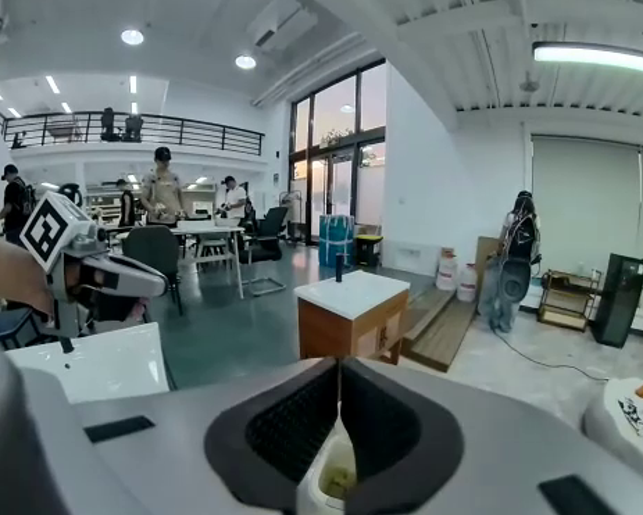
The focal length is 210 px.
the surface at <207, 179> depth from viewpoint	5.86 m
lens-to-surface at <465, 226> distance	2.61 m
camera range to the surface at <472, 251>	2.57 m
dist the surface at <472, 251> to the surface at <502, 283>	1.02 m
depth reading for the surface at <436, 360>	1.39 m
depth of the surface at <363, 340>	0.94 m
